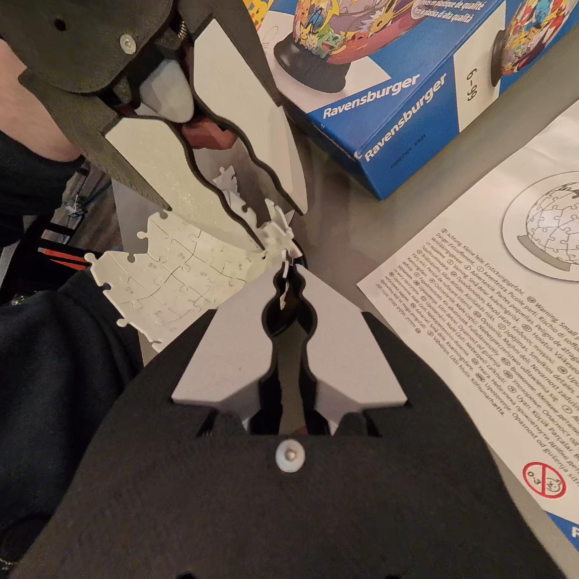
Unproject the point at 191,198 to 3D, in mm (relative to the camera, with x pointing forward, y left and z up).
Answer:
(128, 52, 48)

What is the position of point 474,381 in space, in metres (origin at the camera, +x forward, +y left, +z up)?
(0.112, -0.086, -0.043)

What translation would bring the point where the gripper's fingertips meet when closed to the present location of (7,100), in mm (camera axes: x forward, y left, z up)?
(9, 188, 111)

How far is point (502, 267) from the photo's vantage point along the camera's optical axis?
114 millimetres

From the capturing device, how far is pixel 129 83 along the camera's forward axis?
0.354ft

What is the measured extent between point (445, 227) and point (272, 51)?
0.166 meters

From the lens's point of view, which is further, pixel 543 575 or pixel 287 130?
pixel 287 130

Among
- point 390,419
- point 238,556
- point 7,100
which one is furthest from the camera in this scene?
point 7,100

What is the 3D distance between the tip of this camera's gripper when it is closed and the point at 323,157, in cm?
9.6

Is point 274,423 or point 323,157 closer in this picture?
point 274,423

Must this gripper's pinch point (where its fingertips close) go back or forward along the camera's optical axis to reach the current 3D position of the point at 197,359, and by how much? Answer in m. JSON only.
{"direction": "back", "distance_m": 0.078}

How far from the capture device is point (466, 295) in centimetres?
12.0

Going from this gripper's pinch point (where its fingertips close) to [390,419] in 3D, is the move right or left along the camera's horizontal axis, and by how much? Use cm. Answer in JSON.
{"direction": "right", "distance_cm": 2.4}

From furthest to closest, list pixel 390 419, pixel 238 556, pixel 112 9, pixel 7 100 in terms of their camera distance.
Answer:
1. pixel 7 100
2. pixel 112 9
3. pixel 390 419
4. pixel 238 556

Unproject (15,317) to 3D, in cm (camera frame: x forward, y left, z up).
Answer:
(25.5, 28.8, -3.0)

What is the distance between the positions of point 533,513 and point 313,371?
0.111 metres

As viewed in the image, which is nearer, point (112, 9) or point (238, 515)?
point (238, 515)

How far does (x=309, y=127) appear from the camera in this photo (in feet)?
0.515

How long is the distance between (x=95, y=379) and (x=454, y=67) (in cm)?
37.2

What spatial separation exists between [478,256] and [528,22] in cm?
9.7

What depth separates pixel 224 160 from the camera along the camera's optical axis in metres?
0.259

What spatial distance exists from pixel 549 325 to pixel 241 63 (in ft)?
0.580

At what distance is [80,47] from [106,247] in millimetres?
2663

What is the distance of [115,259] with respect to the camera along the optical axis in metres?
0.171

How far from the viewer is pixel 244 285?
183 mm

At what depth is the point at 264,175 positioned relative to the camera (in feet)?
0.720

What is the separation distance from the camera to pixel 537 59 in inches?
4.63
